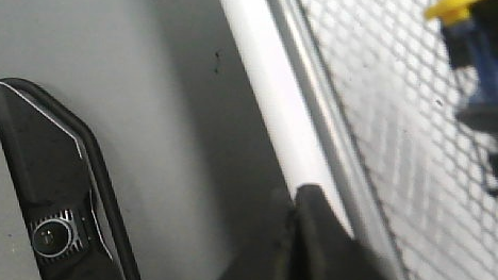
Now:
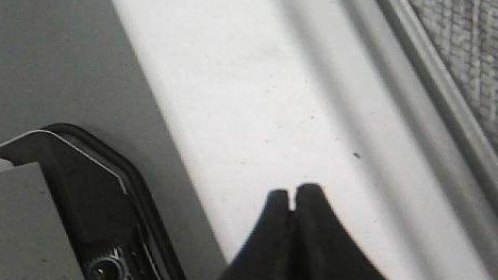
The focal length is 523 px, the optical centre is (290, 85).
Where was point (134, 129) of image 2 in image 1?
[93, 93]
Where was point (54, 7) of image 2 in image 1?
out of view
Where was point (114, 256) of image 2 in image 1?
[65, 218]
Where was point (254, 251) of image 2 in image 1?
on the gripper
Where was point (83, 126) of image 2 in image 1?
[39, 83]
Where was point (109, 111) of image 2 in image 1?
[68, 71]
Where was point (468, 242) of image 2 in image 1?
out of view
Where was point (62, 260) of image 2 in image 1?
[9, 216]
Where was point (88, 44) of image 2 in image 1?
out of view
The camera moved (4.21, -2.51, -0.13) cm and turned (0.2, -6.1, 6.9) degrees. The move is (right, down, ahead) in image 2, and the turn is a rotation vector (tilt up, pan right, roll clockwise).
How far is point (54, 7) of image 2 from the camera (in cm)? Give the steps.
In image 1: out of view, so can't triangulate
Estimated depth: about 96.7 cm
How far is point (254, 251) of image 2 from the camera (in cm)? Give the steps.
In image 1: it moves with the camera, so can't triangulate
Estimated depth: about 8.5 cm
